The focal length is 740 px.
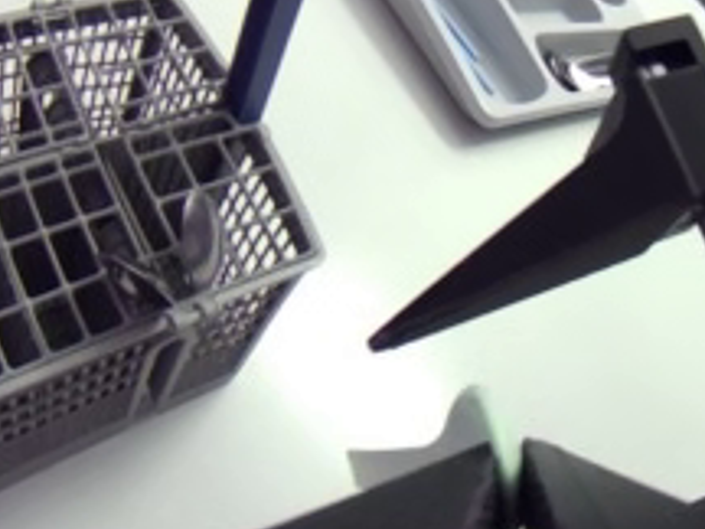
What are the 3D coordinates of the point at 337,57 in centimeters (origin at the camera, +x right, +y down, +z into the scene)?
(-1.4, -14.6, 51.2)

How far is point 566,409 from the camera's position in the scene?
432 mm

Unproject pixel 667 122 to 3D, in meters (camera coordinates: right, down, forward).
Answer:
(0.068, -0.032, 0.150)

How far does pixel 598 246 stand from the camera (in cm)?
16.3

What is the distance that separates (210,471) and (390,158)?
23.9cm

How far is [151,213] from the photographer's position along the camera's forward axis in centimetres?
25.8

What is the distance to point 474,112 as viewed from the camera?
49.9 centimetres

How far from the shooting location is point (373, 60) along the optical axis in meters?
0.53

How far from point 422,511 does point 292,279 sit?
210mm

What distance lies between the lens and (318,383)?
380 millimetres

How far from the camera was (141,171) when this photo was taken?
259 mm

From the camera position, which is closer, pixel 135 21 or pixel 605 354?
pixel 135 21

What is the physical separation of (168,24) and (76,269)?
0.12 metres

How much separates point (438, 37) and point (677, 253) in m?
0.26

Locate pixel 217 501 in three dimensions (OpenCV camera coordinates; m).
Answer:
(-0.066, 0.108, 0.328)

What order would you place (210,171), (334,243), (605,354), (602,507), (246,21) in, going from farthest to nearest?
(605,354), (334,243), (210,171), (246,21), (602,507)

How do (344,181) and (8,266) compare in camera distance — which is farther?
(344,181)

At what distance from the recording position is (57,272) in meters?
0.23

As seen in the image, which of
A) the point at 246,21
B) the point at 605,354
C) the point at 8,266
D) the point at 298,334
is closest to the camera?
the point at 8,266

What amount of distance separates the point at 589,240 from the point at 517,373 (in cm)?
28.8

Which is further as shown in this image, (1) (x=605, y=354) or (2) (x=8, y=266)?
(1) (x=605, y=354)

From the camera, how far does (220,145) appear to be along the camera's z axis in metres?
0.28

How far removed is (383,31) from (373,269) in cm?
21.4
